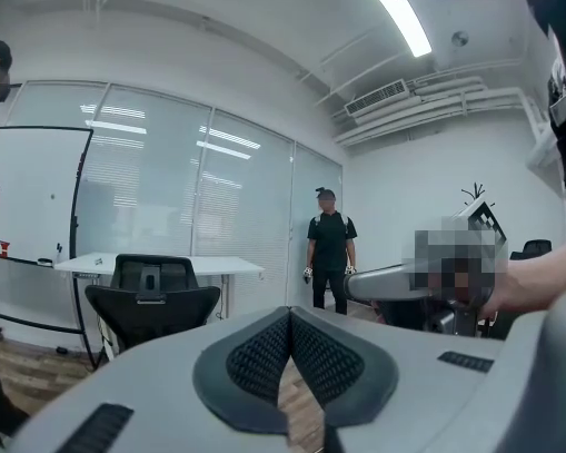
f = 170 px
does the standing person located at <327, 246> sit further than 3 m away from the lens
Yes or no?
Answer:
No.
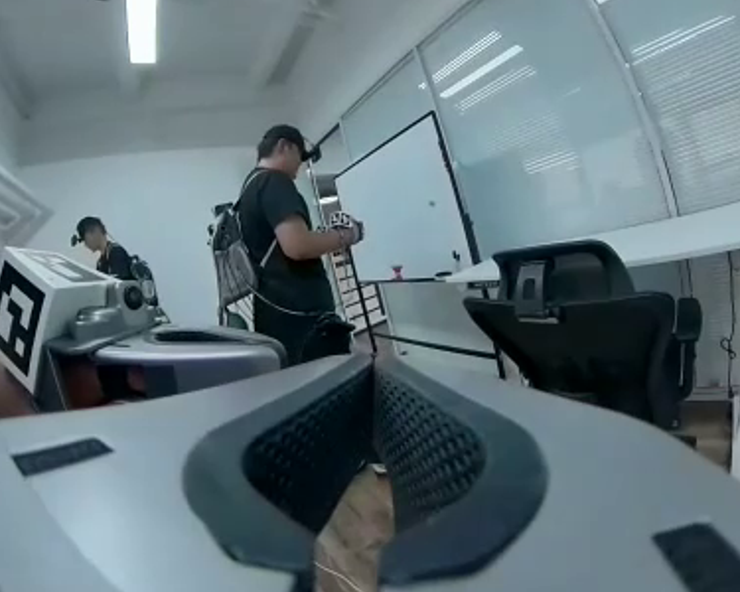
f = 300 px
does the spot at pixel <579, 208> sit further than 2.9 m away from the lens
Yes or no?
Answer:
No.
